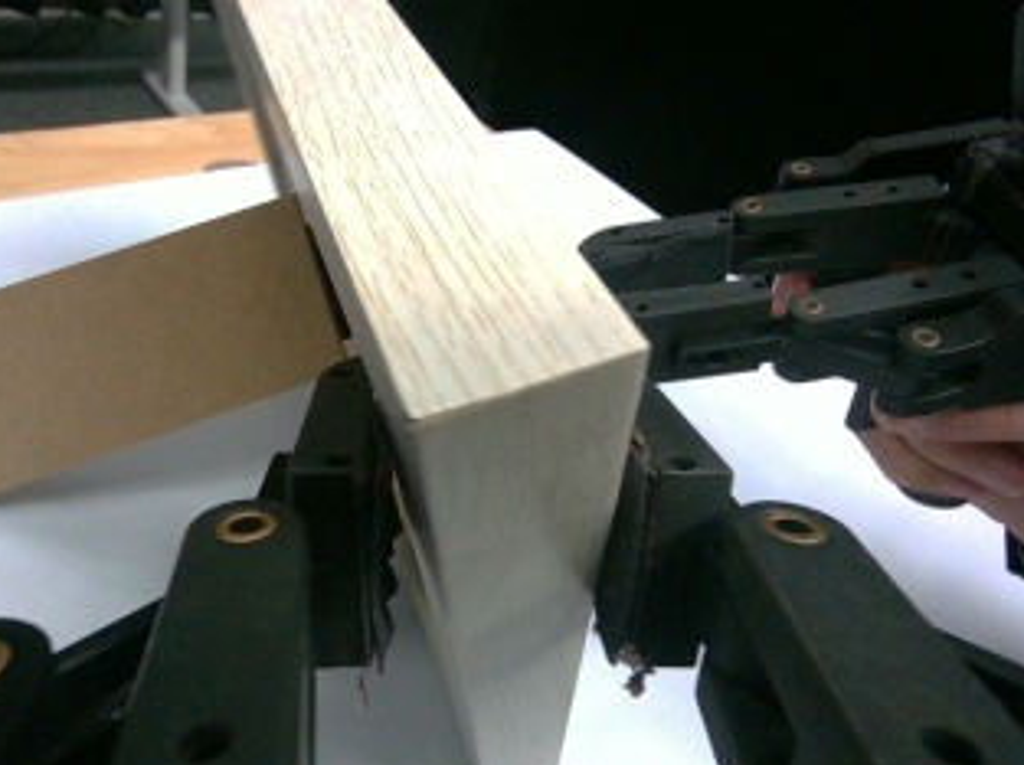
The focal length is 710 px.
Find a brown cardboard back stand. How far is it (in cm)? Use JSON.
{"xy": [80, 361], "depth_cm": 20.3}
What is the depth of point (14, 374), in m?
0.21
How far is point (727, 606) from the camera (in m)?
0.07
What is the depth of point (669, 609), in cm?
8.0
